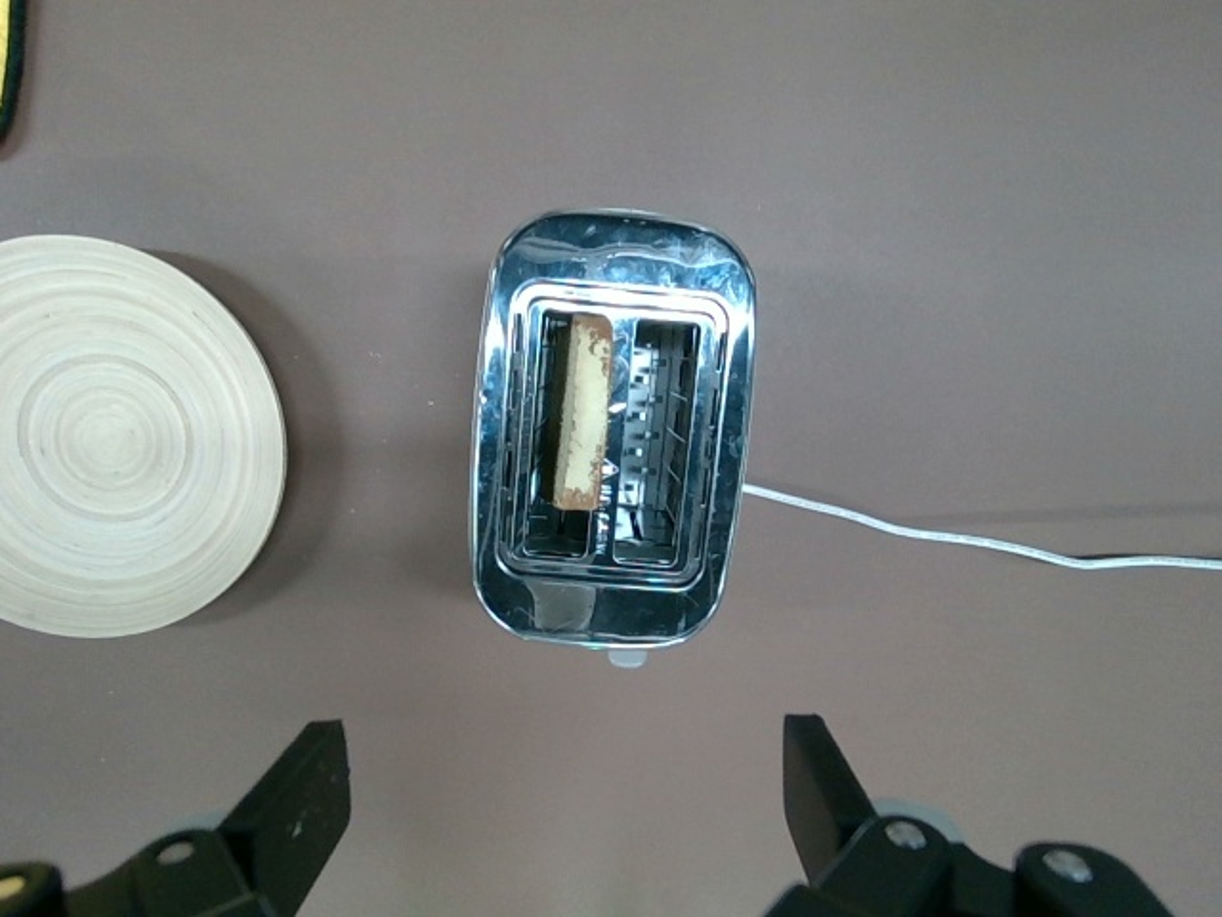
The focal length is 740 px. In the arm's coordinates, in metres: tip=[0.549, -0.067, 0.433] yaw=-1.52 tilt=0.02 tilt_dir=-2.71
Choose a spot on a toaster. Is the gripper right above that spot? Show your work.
Toaster: pixel (615, 449)
Where the gripper would land: (588, 511)
Gap right in the picture ≈ 0.016 m
Gap up in the picture ≈ 0.032 m
Picture right, in the arm's axes = (cos(yaw), sin(yaw)) = (cos(-1.52), sin(-1.52)) = (0.051, -0.999)
Picture up, in the arm's axes = (-sin(yaw), cos(yaw)) = (0.999, 0.051)
Move = gap right × picture right + gap up × picture up = 0.016 × (0.051, -0.999) + 0.032 × (0.999, 0.051) = (0.033, -0.014) m
Target = tip + move = (0.549, -0.067) + (0.033, -0.014) = (0.582, -0.081) m
Distance to move = √(0.033² + (-0.014)²) = 0.036 m
Lined up (within 0.02 m)? 0.036 ≥ 0.02, so no
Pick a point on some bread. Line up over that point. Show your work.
Bread: pixel (581, 411)
Where the gripper would land: (588, 511)
Gap right in the picture ≈ -0.003 m
Gap up in the picture ≈ 0.055 m
Picture right, in the arm's axes = (cos(yaw), sin(yaw)) = (cos(-1.52), sin(-1.52)) = (0.051, -0.999)
Picture up, in the arm's axes = (-sin(yaw), cos(yaw)) = (0.999, 0.051)
Move = gap right × picture right + gap up × picture up = -0.003 × (0.051, -0.999) + 0.055 × (0.999, 0.051) = (0.055, 0.006) m
Target = tip + move = (0.549, -0.067) + (0.055, 0.006) = (0.604, -0.061) m
Distance to move = √(0.055² + 0.006²) = 0.055 m
Lined up before the move (within 0.02 m)? 0.055 ≥ 0.02, so no
